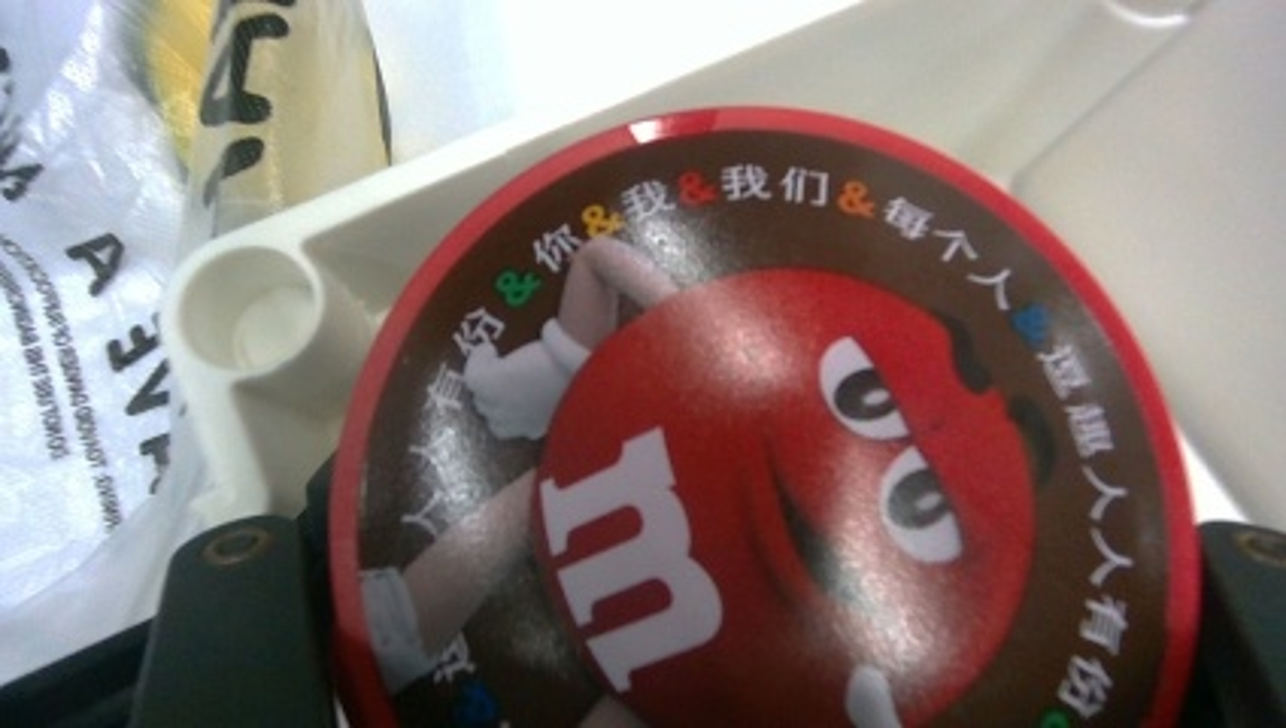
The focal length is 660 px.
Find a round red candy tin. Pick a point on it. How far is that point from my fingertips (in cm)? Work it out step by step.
Where the fingertips would meet: at (693, 401), depth ≈ 11.2 cm
Round red candy tin: at (762, 471), depth ≈ 6.6 cm
Forward = object depth − fingertip depth = 6.6 − 11.2 = -4.6 cm
Right of the fingertips ≈ 0.3 cm
Down from the fingertips ≈ 0.4 cm
Distance = √(forward² + right² + down²) = √((-4.6)² + 0.3² + 0.4²) = 4.6 cm
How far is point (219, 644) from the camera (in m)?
0.053
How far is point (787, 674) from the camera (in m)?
0.063
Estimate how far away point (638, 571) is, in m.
0.064
